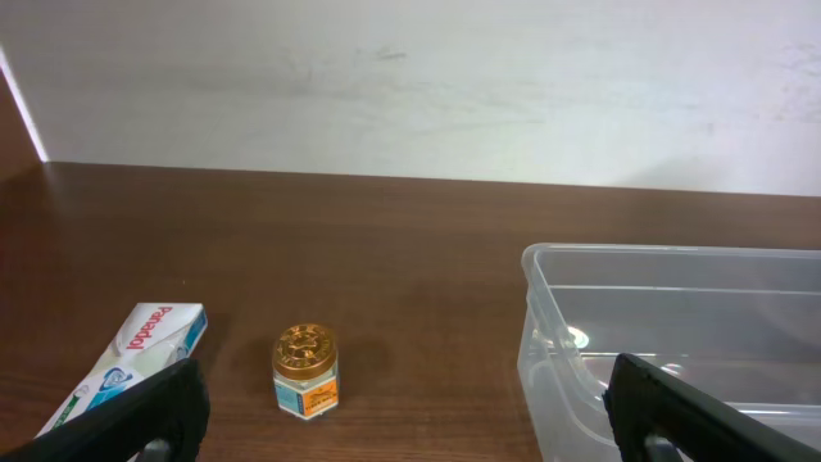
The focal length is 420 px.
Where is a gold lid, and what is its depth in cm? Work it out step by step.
Position in the image: (305, 344)
Opposite edges: (273, 357), (335, 347)
Size in the image = √((335 - 273)² + (357 - 347)²) = 63 px
Real size ≈ 3.8 cm
Distance from the camera = focal length × real size / size in the image = 420 × 3.8 / 63 = 25.3 cm
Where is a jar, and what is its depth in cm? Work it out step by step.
Position in the image: (305, 372)
Opposite edges: (303, 325), (307, 419)
Size in the image = √((307 - 303)² + (419 - 325)²) = 94 px
Real size ≈ 6.0 cm
Distance from the camera = focal length × real size / size in the image = 420 × 6.0 / 94 = 26.8 cm
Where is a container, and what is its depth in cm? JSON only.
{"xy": [711, 309], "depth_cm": 30.8}
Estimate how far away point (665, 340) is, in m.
0.323
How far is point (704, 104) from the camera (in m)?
0.572
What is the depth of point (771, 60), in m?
0.542
